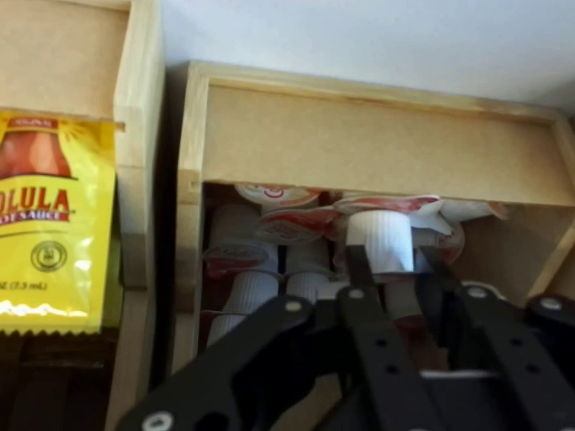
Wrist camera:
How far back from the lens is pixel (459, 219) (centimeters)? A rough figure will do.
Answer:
21 cm
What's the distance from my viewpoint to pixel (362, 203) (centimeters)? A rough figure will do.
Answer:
18 cm
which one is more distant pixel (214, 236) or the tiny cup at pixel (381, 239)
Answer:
pixel (214, 236)
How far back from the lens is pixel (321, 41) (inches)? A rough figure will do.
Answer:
6 in
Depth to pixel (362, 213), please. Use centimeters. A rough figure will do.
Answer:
19 cm
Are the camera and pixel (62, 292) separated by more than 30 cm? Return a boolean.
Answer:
false
